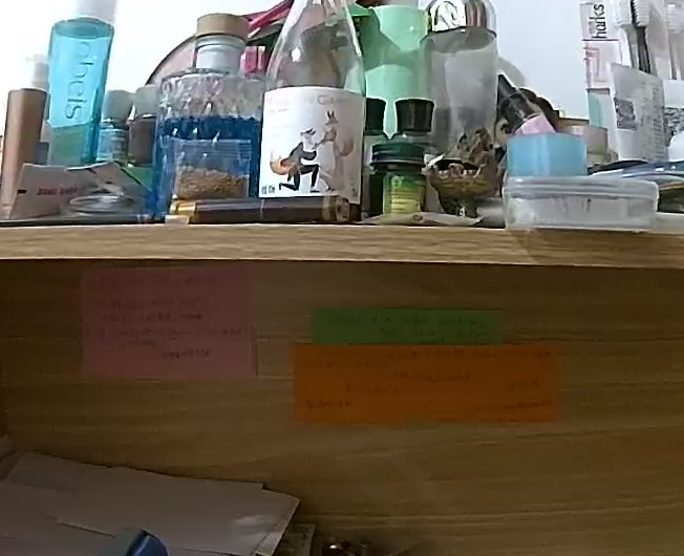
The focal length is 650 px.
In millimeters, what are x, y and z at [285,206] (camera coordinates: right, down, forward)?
(-24, -30, 272)

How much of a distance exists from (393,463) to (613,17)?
1.233ft

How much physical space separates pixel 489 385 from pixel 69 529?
1.053 feet

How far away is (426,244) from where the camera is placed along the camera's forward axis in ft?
0.850

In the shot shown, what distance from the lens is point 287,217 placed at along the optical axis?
10.70 inches

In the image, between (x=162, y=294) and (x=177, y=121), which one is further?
(x=162, y=294)

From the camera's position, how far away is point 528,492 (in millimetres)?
475

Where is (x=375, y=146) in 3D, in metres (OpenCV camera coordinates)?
(0.016, -0.067, 0.324)

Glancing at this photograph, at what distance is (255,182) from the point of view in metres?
0.309

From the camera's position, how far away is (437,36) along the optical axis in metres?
0.368

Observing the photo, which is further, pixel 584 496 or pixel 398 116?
pixel 584 496

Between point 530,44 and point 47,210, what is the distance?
1.233ft

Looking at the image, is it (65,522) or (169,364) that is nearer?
(65,522)

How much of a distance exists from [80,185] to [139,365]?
0.204 meters

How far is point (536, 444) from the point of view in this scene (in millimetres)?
473

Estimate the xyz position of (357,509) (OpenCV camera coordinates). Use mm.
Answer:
(9, 181, 484)

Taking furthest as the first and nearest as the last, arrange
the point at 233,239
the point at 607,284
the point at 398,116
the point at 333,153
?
the point at 607,284 → the point at 398,116 → the point at 333,153 → the point at 233,239

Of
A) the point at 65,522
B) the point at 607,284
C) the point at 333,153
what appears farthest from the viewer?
the point at 607,284

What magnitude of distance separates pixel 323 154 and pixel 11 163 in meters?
0.167

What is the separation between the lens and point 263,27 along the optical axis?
1.420ft

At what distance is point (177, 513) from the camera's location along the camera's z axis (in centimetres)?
40.9

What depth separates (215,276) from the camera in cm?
48.2

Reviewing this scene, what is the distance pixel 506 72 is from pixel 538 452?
11.90 inches
